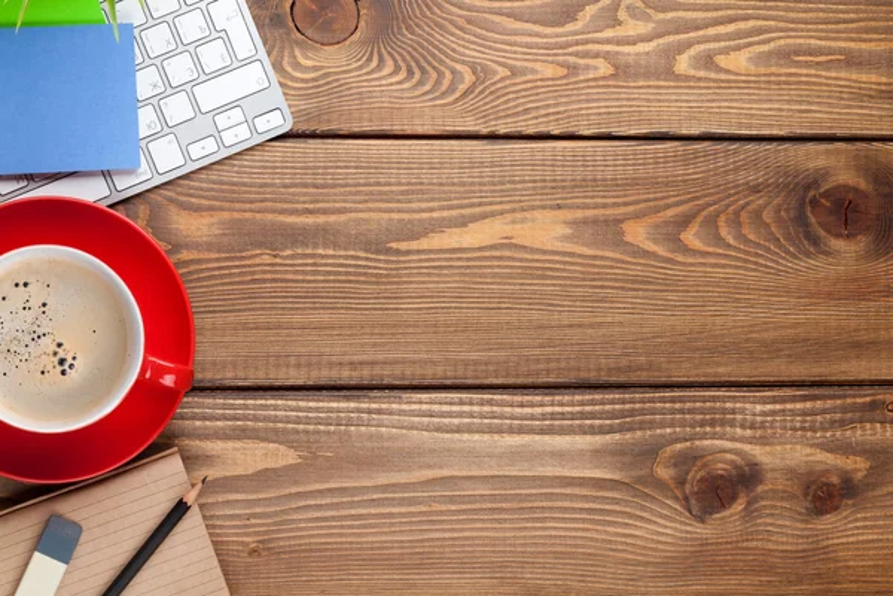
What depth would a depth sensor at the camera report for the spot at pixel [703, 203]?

30.8 in.

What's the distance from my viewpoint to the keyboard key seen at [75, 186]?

29.3 in.

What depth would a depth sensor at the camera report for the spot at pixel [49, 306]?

28.0 in.

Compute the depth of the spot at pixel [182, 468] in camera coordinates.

29.4 in.

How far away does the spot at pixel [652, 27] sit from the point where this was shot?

30.8 in.

